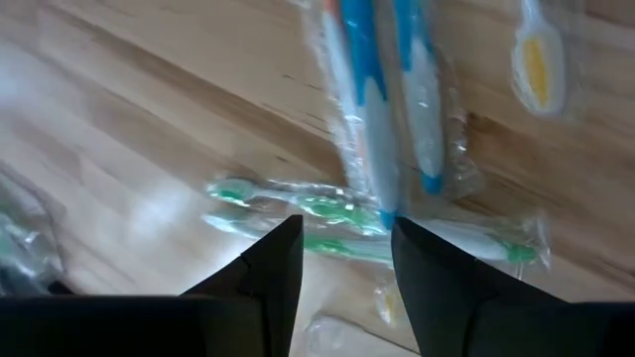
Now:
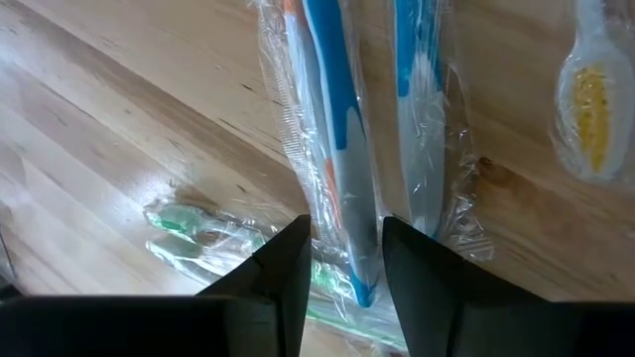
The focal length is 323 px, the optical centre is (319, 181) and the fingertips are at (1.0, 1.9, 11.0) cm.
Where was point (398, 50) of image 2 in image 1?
[399, 38]
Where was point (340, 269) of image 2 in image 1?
[370, 209]
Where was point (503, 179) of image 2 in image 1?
[487, 128]
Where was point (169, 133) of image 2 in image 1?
[221, 121]
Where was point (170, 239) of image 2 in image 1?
[222, 208]
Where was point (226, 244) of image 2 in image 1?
[273, 205]
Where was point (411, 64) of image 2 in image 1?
[411, 46]
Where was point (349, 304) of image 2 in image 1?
[379, 237]
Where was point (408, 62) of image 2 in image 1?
[409, 45]
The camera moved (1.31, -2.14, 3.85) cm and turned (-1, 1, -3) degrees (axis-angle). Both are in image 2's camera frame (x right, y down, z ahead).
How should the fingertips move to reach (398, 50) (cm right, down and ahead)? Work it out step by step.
Same point in image 1: (399, 38)
Lens distortion: small, but the shift is too small to rely on once the turn is undone
Depth ≈ 9.4 cm
Right of the camera = (x - centre x) × depth / focal length = (398 - 319) × 9.4 / 323 = 2.3 cm
Down from the camera = (y - centre y) × depth / focal length = (50 - 181) × 9.4 / 323 = -3.8 cm
From the fingertips = (right, down, depth) - fingertips = (2.3, -3.8, 9.4) - (1.0, 1.9, 11.0) = (1.3, -5.7, -1.6) cm
Between the fingers? no
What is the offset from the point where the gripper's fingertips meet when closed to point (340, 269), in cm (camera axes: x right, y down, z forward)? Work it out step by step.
Same point in image 1: (370, 209)
Lens distortion: small
Without the rotation = (370, 209) rotated by (1, -1, 3) degrees = (363, 206)
Shift in y = 206 - 269 = -63 px
Pixels from centre = 206 - 181 = 25 px
Depth = (focal length × move down - pixels from centre × move ahead) / shift = (323 × (-2.14) - 25 × 3.85) / (-63) = (-691.22 - 96.25) / (-63) = -787.47 / (-63) = 12.5 cm
Right of the camera = (x - centre x) × depth / focal length = (340 - 319) × 12.5 / 323 = 0.8 cm
Down from the camera = (y - centre y) × depth / focal length = (269 - 181) × 12.5 / 323 = 3.4 cm
From the fingertips = (right, down, depth) - fingertips = (0.8, 3.4, 12.5) - (1.0, 1.9, 11.0) = (-0.2, 1.5, 1.5) cm
Between the fingers? no
